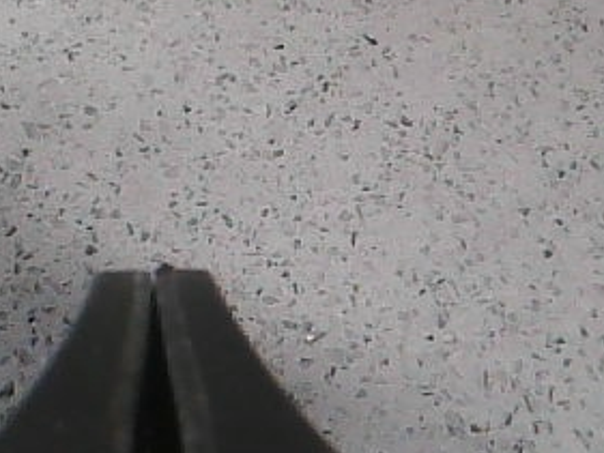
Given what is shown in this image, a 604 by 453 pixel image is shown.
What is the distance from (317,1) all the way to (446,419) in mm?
108

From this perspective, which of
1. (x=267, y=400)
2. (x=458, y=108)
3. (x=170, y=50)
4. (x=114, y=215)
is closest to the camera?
(x=267, y=400)

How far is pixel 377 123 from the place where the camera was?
269 millimetres

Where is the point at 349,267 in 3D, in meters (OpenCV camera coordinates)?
(0.011, 0.009, 0.250)

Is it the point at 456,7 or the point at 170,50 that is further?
the point at 456,7

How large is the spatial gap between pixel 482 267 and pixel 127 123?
91 millimetres

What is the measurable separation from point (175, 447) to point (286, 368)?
15.6cm

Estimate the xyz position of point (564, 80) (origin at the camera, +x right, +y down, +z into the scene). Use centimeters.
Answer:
(7.0, -4.0, 29.7)

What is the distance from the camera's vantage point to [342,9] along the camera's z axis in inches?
10.99

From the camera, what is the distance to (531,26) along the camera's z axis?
0.300 metres

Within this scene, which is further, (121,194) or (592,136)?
(592,136)

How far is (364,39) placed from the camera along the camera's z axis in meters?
0.278

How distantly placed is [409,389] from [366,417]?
13 mm

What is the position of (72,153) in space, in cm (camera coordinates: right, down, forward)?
(-5.1, -1.6, 23.4)

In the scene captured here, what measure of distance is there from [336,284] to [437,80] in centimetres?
6.7

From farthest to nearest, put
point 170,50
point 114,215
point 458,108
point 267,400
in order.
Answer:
point 458,108 > point 170,50 > point 114,215 > point 267,400

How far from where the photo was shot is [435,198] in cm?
26.6

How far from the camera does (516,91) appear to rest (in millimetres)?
289

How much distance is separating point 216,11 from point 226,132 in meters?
0.034

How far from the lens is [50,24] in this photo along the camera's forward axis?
24.4cm

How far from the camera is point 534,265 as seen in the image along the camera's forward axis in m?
0.269

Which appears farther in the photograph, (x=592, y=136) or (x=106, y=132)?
(x=592, y=136)

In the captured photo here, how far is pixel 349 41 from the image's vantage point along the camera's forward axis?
27.5cm
